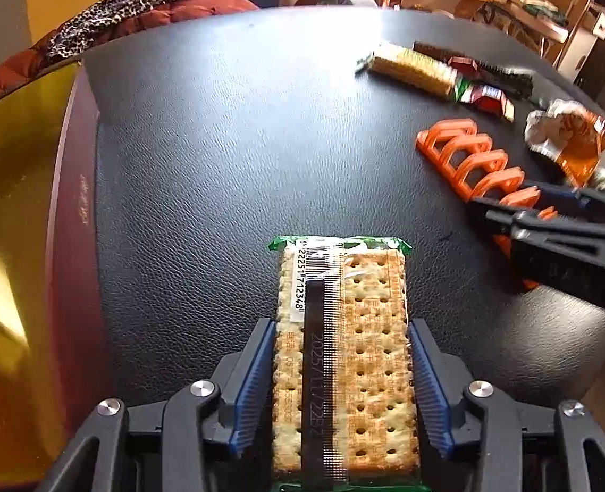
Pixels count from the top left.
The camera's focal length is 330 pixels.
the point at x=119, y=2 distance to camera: 444 millimeters
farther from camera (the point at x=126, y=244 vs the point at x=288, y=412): the point at x=126, y=244
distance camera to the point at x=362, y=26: 364 millimeters
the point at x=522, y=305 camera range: 156 millimeters
